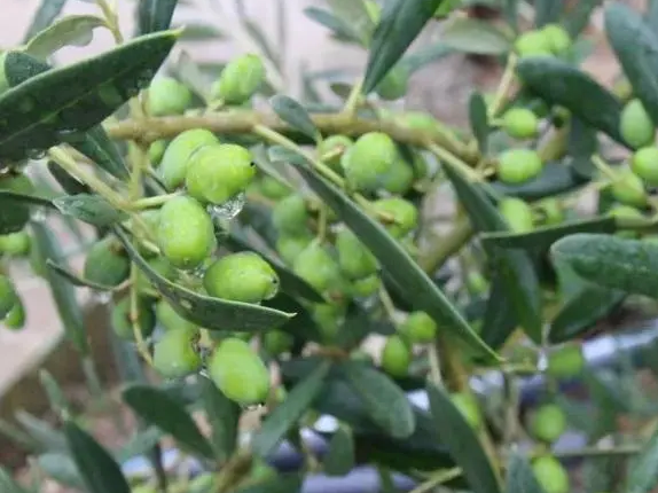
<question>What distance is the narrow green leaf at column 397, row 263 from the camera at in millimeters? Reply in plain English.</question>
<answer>The picture puts the narrow green leaf at column 397, row 263 at a depth of 387 millimetres.</answer>
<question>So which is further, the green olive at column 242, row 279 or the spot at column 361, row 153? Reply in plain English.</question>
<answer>Of the green olive at column 242, row 279 and the spot at column 361, row 153, the one sitting further away is the spot at column 361, row 153.</answer>
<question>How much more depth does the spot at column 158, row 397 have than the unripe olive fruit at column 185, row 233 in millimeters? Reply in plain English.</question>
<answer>The spot at column 158, row 397 is more remote from the camera than the unripe olive fruit at column 185, row 233 by 192 millimetres.</answer>
